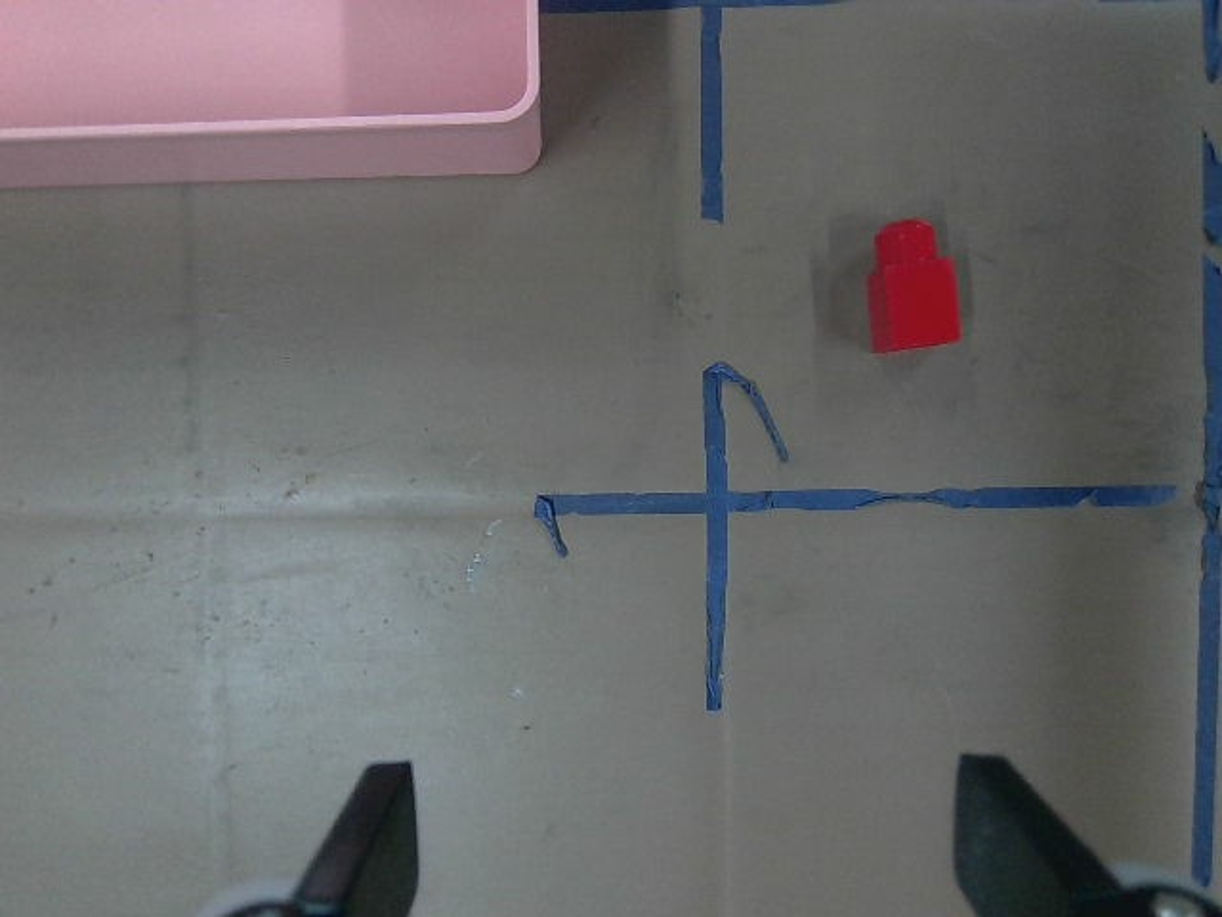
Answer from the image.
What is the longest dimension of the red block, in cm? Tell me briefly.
About 5.8cm.

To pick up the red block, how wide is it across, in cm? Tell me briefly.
roughly 3.7cm

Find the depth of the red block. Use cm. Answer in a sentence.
It's roughly 39.3cm from the lens.

